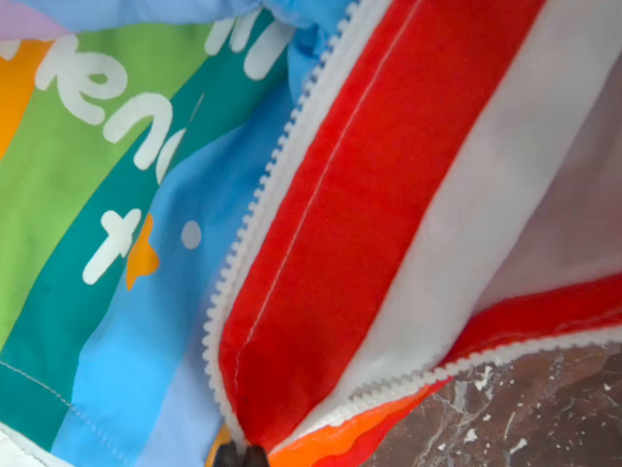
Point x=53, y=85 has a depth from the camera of 10.7 cm.
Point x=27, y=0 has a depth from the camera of 9.0 cm.
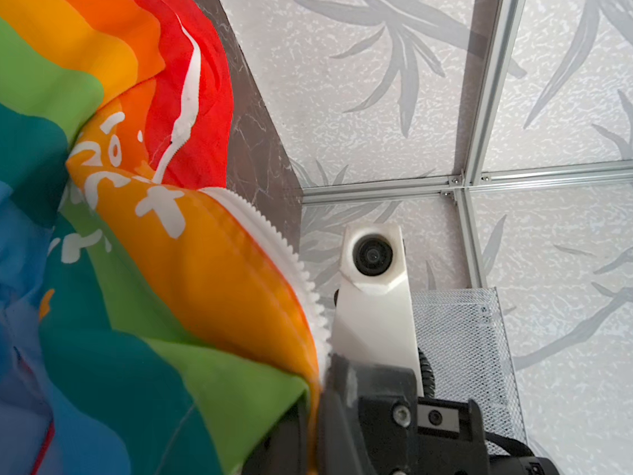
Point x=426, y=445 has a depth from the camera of 16.9 cm.
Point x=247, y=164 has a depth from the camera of 55.5 cm.
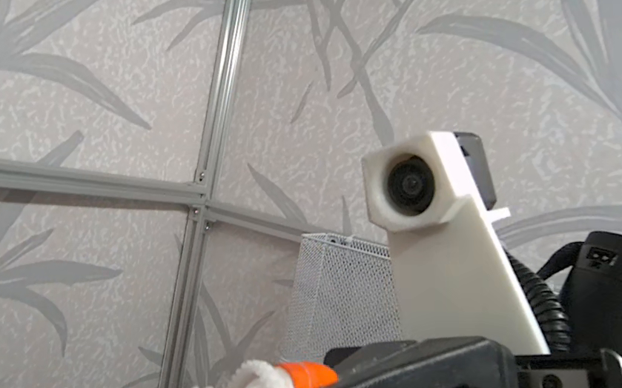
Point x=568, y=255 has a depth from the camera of 26.0 cm.
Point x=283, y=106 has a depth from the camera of 86.5 cm.
